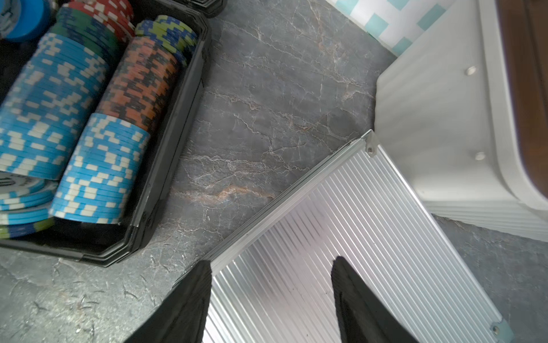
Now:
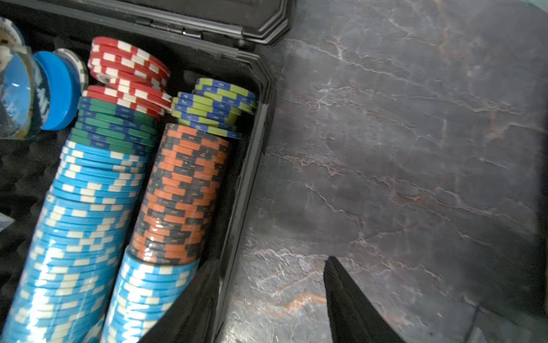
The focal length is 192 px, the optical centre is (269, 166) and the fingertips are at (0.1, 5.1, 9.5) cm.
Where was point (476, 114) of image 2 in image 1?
[338, 84]
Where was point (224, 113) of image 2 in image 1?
[174, 39]
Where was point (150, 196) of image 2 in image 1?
[116, 78]
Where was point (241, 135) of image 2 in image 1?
[185, 59]
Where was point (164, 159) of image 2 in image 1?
[129, 56]
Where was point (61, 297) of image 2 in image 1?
[31, 137]
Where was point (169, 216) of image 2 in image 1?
[130, 89]
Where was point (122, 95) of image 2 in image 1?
[98, 13]
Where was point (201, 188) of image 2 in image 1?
[155, 80]
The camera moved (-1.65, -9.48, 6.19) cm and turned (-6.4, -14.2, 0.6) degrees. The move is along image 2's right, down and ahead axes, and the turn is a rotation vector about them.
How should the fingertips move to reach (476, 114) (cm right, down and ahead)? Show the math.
In image 1: (338, 84)
Lens distortion: small
Without the rotation = (338, 84) rotated by (6.4, 14.2, -0.6) degrees = (404, 42)
Shift in x = 404 - 476 = -72 px
Pixels from centre = 404 - 269 = 135 px
Depth = (focal length * move right - pixels from centre * move ahead) / shift = (192 * (-1.65) - 135 * 6.19) / (-72) = (-316.8 - 835.65) / (-72) = -1152.45 / (-72) = 16.0 cm
Right of the camera ~ 17.3 cm
Down from the camera ~ -4.0 cm
From the fingertips = (right, down, depth) - fingertips = (17.3, -4.0, 16.0) - (0.1, 5.1, 9.5) = (17.2, -9.1, 6.5) cm
Would closing now pinch that exact spot? no
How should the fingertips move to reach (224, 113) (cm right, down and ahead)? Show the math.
In image 1: (174, 39)
Lens distortion: small, but non-square pixels can throw off triangulation
Depth by eye ~ 10.8 cm
Right of the camera ~ -2.5 cm
Down from the camera ~ -2.8 cm
From the fingertips = (right, down, depth) - fingertips = (-2.5, -2.8, 10.8) - (0.1, 5.1, 9.5) = (-2.6, -7.9, 1.3) cm
Would closing now pinch that exact spot? no
